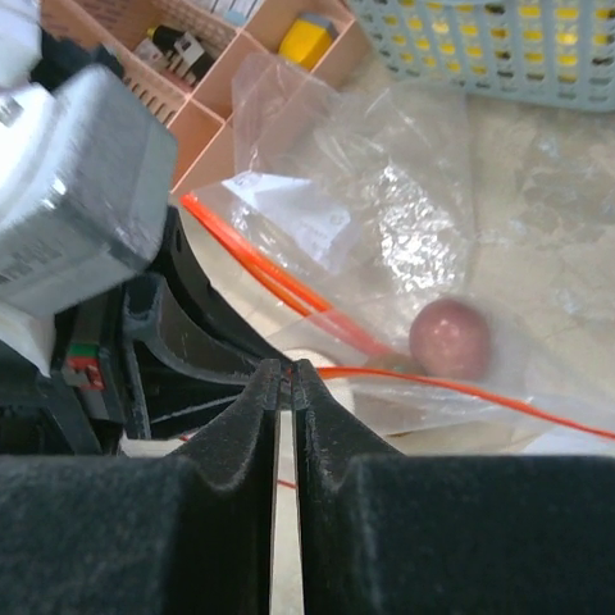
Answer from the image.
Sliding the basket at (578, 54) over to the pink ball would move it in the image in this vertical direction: down.
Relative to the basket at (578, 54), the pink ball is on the left in the image.
